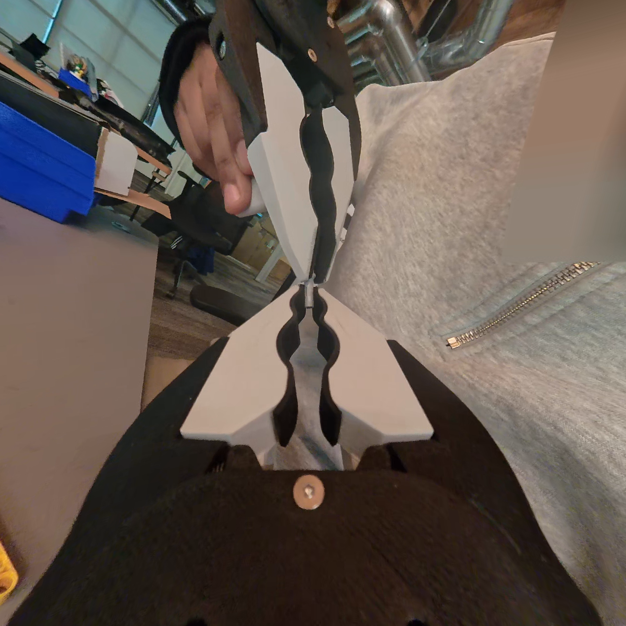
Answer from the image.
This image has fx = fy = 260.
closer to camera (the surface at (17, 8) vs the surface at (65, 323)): the surface at (65, 323)
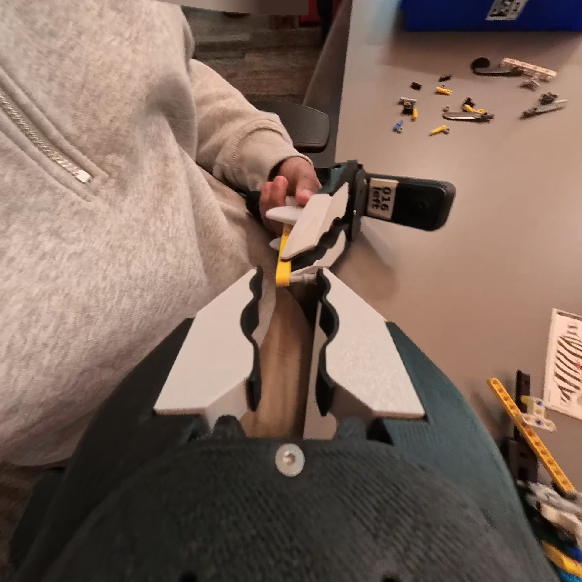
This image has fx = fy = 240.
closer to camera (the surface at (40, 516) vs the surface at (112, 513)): the surface at (112, 513)
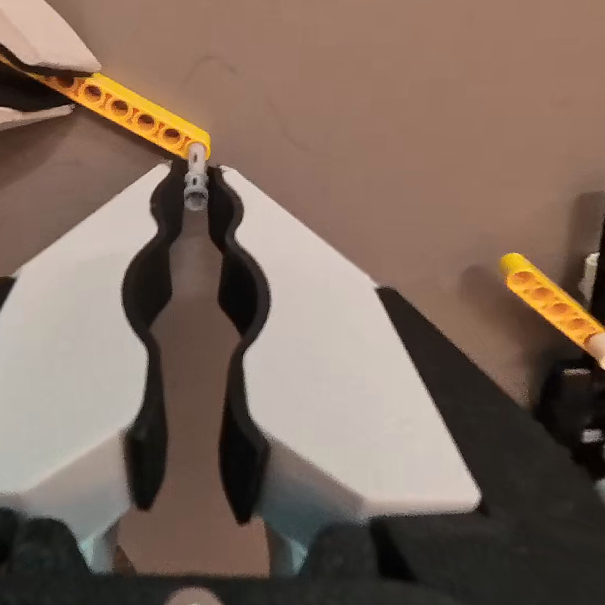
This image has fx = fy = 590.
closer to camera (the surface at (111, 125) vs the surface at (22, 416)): the surface at (22, 416)
